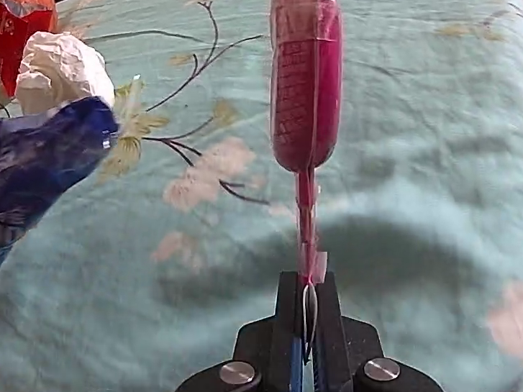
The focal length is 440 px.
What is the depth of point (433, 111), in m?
0.181
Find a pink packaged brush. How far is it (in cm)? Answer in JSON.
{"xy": [304, 6], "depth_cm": 9.0}
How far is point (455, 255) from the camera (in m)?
0.135
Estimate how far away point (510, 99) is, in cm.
17.4
